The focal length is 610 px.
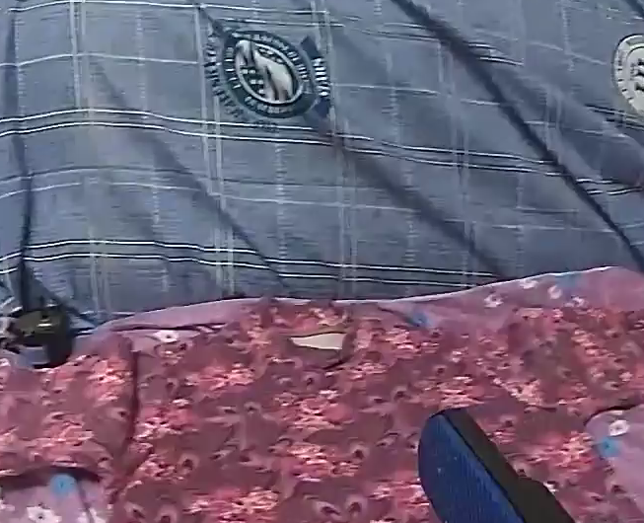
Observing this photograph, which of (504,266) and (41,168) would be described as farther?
(504,266)

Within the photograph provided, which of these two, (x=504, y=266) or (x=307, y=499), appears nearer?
(x=307, y=499)

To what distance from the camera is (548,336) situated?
2.162 feet

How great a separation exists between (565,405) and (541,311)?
0.169 meters

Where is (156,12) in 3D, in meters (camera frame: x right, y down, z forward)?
(-0.183, -0.292, 0.648)

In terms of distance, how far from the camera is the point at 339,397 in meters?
0.572

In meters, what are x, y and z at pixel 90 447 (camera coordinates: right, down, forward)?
(-0.180, 0.152, 0.446)

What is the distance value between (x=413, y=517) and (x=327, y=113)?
0.442 m

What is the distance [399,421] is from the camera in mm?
543

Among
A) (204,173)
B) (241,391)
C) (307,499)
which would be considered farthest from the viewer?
(204,173)

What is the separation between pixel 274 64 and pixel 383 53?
13.1cm

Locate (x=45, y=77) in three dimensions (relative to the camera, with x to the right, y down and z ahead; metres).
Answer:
(-0.313, -0.216, 0.628)

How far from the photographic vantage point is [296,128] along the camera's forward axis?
683mm

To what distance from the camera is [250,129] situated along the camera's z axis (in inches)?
26.71

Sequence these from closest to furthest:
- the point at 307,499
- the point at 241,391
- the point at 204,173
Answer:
the point at 307,499 < the point at 241,391 < the point at 204,173

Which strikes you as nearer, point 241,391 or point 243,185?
point 241,391

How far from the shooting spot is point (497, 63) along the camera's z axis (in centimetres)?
69.4

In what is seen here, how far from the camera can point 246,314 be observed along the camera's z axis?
669mm

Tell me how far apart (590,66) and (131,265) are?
2.116 ft

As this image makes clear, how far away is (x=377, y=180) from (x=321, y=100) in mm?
112

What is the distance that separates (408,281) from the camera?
72.0 cm

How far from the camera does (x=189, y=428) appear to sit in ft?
1.678

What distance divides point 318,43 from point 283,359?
35.8 cm
